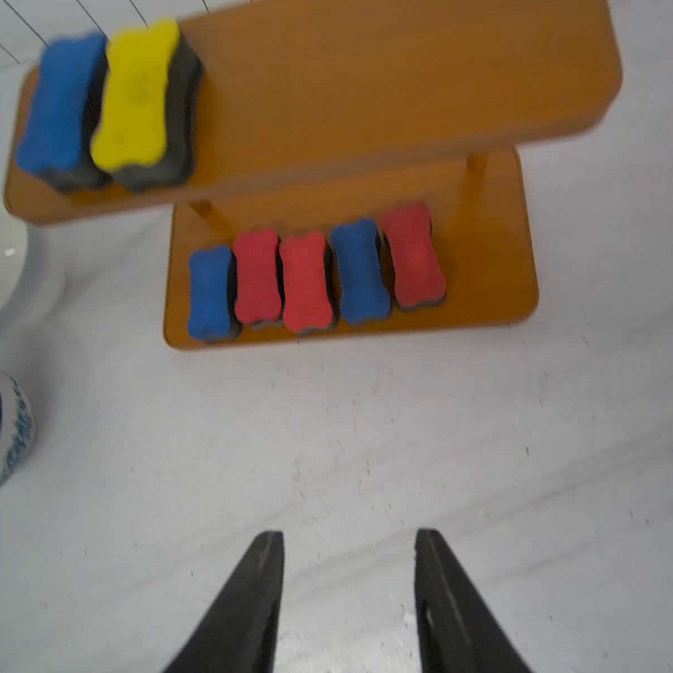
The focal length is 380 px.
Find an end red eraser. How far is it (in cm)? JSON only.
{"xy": [258, 304], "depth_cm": 28.4}
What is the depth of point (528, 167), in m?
0.294
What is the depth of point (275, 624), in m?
0.088
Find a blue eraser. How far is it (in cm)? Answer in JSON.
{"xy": [356, 241], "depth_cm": 27.6}
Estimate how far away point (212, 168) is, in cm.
17.8
